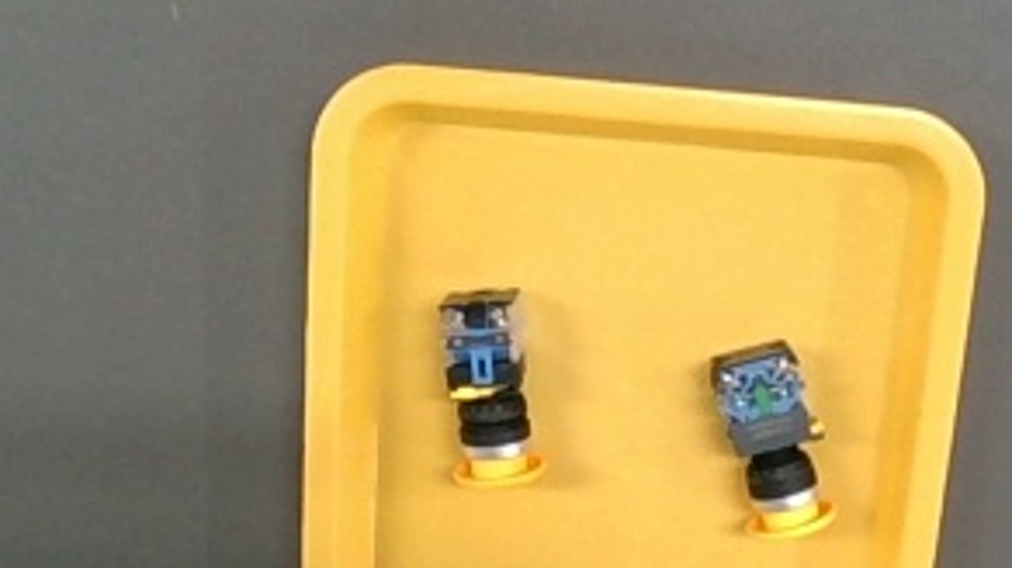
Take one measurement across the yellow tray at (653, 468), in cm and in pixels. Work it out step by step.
True size ≈ 26.2 cm
Edges: (307, 441), (939, 492)
Size in the image = √((939 − 307)² + (492 − 441)²) = 634 px
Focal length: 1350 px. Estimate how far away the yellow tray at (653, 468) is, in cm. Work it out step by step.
Depth = focal length × true size / size in the image = 1350 × 26.2 / 634 = 55.8 cm
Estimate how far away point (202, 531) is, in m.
0.591
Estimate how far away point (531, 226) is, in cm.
55.6
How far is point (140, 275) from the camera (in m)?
0.563
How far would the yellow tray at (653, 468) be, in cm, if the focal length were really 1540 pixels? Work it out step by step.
Depth = focal length × true size / size in the image = 1540 × 26.2 / 634 = 63.6 cm
